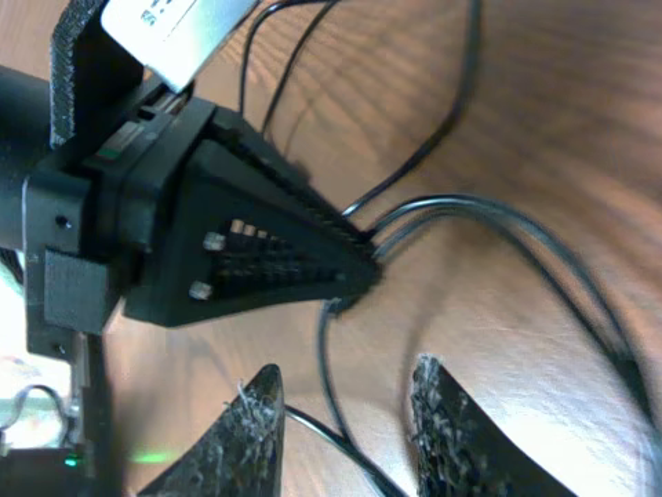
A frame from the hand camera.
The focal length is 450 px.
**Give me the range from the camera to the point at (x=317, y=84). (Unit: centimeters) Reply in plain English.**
In this image, the depth of the point at (x=317, y=84) is roughly 33.7 centimeters.

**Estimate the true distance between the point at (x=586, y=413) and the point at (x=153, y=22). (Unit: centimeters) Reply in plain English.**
A string stretched from the point at (x=586, y=413) to the point at (x=153, y=22) would measure 17.0 centimeters.

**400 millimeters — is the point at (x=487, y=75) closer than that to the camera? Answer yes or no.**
yes

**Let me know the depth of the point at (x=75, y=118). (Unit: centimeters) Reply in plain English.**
The distance between the lens and the point at (x=75, y=118) is 12.3 centimeters.

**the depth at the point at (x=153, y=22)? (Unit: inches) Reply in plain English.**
The camera is separated from the point at (x=153, y=22) by 4.1 inches.

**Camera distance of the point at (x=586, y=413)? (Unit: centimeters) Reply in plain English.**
The z-distance from the camera to the point at (x=586, y=413) is 14.5 centimeters.

